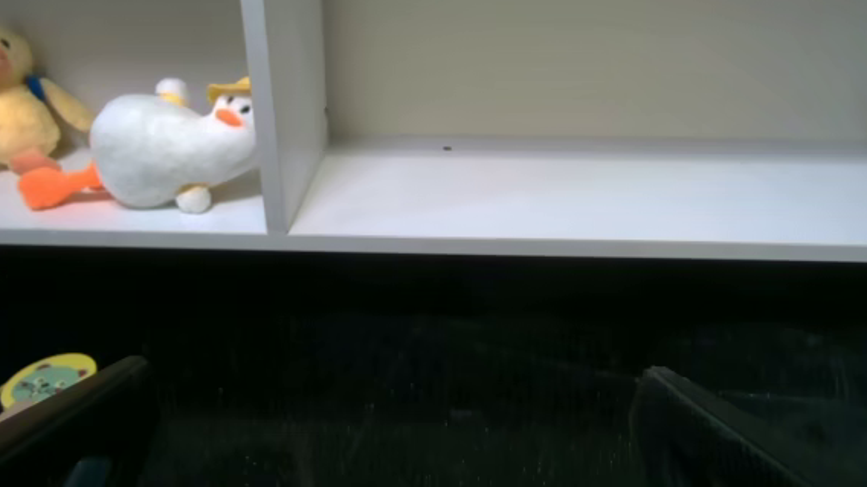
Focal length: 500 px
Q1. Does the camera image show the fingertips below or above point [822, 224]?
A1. below

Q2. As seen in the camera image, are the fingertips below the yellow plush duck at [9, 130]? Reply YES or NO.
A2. YES

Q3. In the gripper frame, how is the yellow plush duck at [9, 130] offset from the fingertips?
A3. 302 millimetres to the left; 48 millimetres down; 288 millimetres forward

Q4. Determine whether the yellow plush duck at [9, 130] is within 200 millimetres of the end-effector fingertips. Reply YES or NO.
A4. NO

